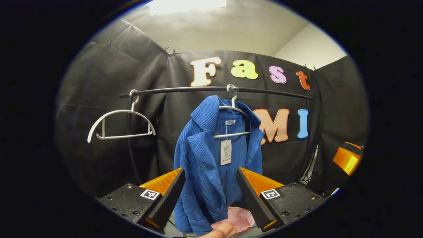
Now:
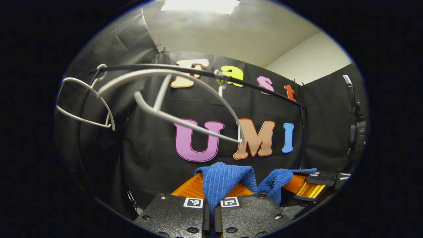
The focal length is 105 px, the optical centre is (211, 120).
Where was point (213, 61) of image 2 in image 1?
[224, 57]
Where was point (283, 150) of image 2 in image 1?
[299, 135]
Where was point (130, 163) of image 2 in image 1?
[165, 157]
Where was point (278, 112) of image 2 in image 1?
[291, 99]
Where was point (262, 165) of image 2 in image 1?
[279, 150]
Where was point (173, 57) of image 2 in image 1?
[186, 58]
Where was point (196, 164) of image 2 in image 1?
hidden
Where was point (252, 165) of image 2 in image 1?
[269, 151]
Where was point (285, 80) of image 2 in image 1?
[297, 66]
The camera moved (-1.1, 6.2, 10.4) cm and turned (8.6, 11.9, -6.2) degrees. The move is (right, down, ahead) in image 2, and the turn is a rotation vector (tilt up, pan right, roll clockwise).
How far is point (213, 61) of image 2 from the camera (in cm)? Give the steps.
Match in image 1: (224, 57)
Lens distortion: too large to triangulate
Depth: about 74.5 cm
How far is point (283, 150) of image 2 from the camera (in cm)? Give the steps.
Match in image 1: (299, 135)
Lens distortion: too large to triangulate
Depth: about 66.0 cm
